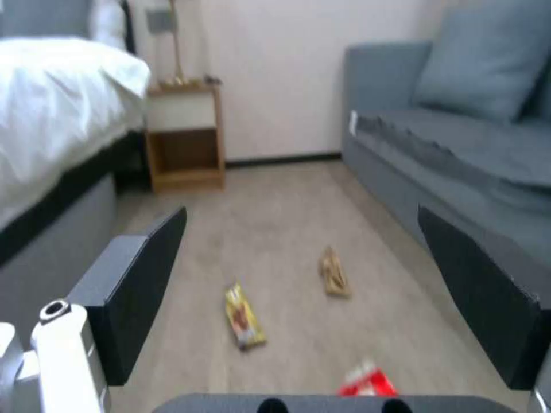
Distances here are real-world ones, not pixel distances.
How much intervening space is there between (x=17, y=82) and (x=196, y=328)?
0.647 m

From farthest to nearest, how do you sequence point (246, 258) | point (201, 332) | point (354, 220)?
point (354, 220), point (246, 258), point (201, 332)

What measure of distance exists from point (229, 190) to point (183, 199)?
256mm

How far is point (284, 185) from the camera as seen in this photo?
1.642 m

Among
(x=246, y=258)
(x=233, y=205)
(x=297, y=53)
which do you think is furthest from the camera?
(x=297, y=53)

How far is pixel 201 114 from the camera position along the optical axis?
150.2 cm

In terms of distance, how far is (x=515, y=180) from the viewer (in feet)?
2.089

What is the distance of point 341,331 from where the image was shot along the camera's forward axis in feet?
2.431

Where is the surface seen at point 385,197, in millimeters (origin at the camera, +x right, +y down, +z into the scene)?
(498, -41, 1289)

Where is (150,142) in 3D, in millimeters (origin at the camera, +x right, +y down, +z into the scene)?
(-689, -270, 1517)

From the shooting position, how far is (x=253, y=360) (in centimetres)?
68.1

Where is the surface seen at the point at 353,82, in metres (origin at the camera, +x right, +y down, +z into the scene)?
(0.470, -0.585, 1.726)

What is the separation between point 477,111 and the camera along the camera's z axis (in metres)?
1.252

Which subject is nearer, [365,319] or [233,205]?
[365,319]

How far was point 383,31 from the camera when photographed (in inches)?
71.33

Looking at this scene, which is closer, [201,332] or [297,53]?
[201,332]

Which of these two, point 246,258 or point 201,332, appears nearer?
point 201,332

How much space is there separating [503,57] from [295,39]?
1.075m

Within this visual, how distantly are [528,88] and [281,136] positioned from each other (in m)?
1.268

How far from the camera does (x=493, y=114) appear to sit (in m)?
1.190

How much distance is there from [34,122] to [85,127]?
0.725ft

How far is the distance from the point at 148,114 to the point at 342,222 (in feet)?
3.523

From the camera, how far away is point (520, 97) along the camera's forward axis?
1146mm
